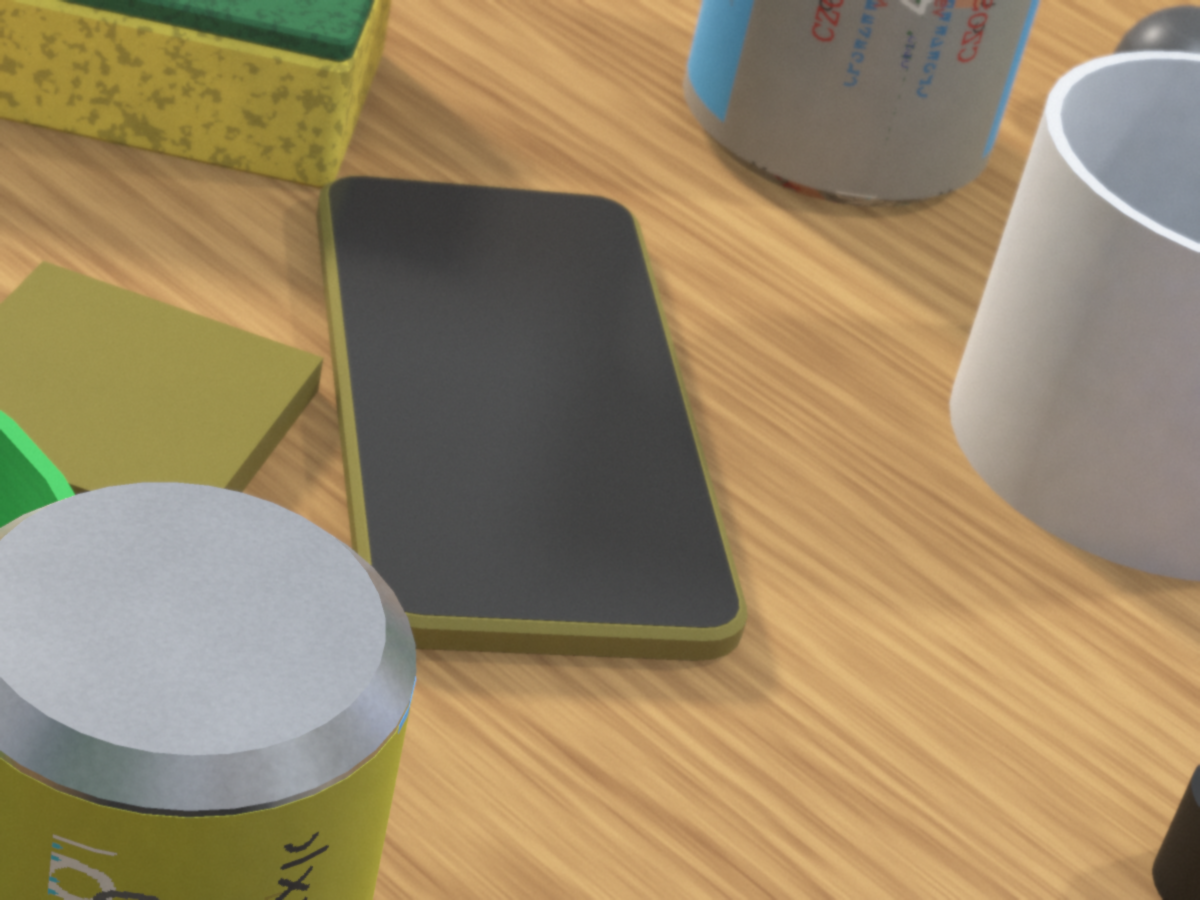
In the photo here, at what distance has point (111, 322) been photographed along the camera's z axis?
1.788ft

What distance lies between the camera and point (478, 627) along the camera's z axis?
1.619 feet

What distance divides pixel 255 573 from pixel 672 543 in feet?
0.754

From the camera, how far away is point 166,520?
30.3 cm

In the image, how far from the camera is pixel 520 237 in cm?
60.0

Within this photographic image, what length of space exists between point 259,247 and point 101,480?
0.340 ft

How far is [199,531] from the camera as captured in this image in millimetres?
303

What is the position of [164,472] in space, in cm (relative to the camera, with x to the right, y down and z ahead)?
(-8.4, 0.4, 51.0)

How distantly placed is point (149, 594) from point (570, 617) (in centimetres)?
21.1

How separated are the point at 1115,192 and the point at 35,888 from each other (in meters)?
0.378

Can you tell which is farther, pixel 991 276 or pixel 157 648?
pixel 991 276

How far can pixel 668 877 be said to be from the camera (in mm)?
461

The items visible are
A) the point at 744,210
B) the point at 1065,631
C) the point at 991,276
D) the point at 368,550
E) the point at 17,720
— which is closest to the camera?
the point at 17,720

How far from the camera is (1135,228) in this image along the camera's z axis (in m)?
0.521

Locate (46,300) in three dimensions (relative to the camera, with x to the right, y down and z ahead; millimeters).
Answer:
(-114, -31, 547)

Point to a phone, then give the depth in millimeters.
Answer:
(520, 424), 544 millimeters

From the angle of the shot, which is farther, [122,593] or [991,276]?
[991,276]

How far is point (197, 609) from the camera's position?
0.292 meters
